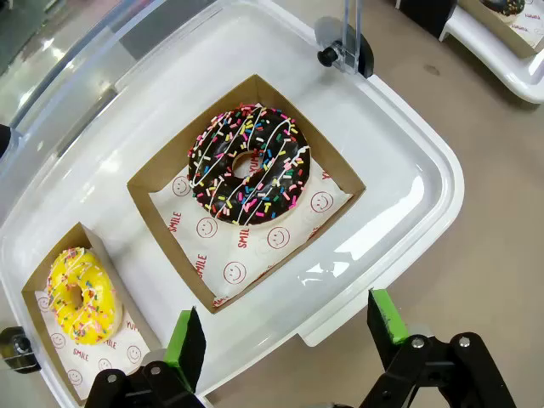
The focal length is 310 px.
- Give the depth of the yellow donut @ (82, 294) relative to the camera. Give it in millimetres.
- 240 mm
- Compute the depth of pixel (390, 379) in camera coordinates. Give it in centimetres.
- 7.2 cm
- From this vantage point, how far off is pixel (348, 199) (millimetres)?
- 236 mm
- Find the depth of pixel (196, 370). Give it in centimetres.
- 11.3 cm
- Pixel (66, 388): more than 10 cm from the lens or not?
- yes
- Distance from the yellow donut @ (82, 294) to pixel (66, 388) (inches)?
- 4.5 in
